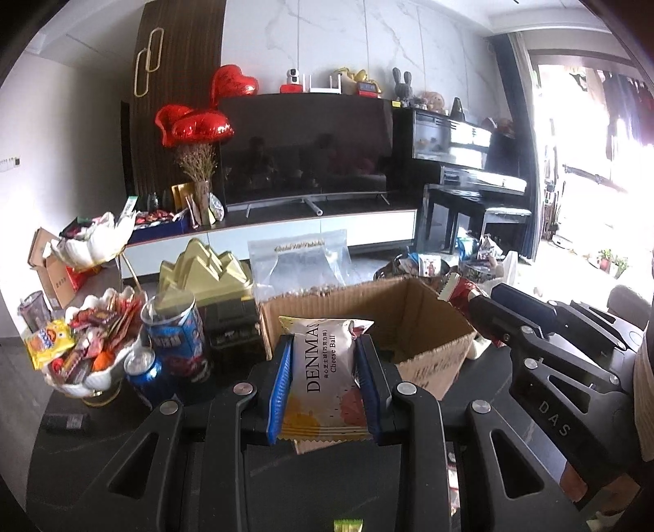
With the blue can at (x=145, y=375) set to zero depth, the open cardboard box at (x=425, y=323) sits at 107 mm.
The actual distance between the open cardboard box at (x=425, y=323) and the gold box at (x=204, y=272) is close to 388 mm.
Measured from the camera, the spot at (x=230, y=288) is 448 mm away.
Measured from the camera, the blue snack tub at (x=174, y=327) is 306 mm away.
